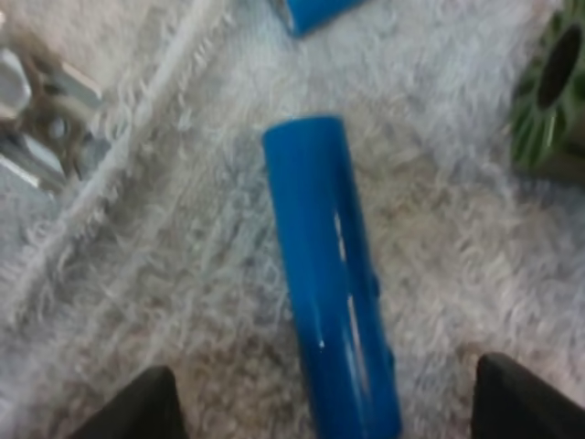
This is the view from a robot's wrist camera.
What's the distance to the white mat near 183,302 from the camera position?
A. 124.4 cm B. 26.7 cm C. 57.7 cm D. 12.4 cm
D
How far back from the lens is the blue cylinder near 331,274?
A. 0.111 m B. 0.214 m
A
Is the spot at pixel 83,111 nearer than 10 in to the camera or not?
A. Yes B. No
A
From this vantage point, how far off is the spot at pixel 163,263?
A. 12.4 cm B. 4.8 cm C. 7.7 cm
A
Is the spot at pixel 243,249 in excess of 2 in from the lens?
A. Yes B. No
A
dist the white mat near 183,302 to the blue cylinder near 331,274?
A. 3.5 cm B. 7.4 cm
A
